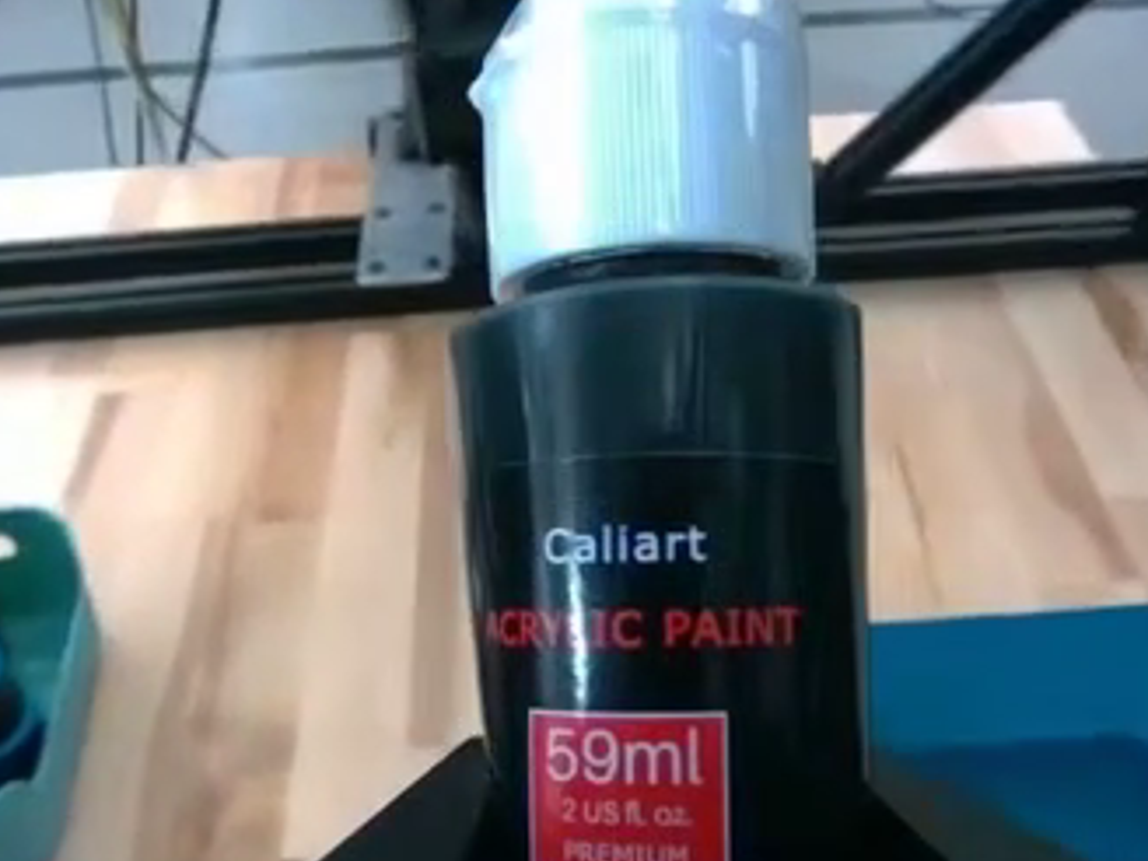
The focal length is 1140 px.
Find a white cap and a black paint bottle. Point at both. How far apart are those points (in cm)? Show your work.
White cap: pixel (638, 96), depth ≈ 8.0 cm
Black paint bottle: pixel (663, 358), depth ≈ 7.9 cm
Offset across the image ≈ 1.9 cm
Depth offset = 8.0 - 7.9 = 0.1 cm
Total distance = sqrt(offset across the image^2 + depth offset^2) = sqrt(1.9^2 + 0.1^2) = 1.9 cm
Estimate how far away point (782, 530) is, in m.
0.080
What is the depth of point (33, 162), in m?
2.543
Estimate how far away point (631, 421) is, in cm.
7.9
